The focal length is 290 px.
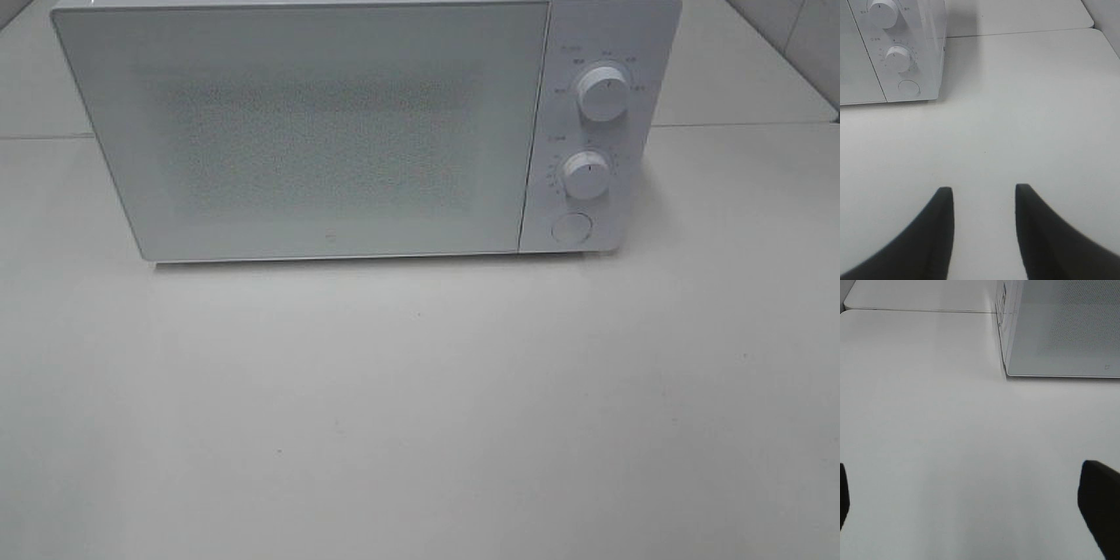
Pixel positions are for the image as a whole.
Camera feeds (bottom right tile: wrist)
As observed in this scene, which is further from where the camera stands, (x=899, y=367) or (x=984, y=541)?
(x=899, y=367)

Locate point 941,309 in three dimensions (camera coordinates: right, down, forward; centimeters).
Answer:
(-10.0, -28.9, 73.8)

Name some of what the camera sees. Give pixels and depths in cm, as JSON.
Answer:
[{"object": "counter", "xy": [924, 415], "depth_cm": 48.9}]

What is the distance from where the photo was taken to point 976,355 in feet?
2.003

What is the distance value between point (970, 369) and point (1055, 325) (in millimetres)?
185

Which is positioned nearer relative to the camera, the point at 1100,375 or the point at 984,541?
the point at 984,541

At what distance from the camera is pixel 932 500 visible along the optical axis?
0.390 meters

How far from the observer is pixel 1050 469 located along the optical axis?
1.424 ft

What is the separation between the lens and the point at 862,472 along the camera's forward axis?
41.0 cm

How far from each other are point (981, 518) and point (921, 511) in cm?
7.8

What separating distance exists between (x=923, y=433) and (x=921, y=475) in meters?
0.076

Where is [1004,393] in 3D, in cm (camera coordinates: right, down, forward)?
(4.6, -4.8, 53.6)

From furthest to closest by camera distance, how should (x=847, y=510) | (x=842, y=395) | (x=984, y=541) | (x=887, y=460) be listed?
(x=842, y=395) → (x=887, y=460) → (x=984, y=541) → (x=847, y=510)

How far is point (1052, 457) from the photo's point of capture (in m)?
0.449

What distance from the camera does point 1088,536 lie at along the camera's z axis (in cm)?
37.4

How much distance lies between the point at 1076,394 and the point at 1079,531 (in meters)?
0.254

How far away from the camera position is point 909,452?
43.7 cm

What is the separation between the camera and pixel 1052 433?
0.479 meters
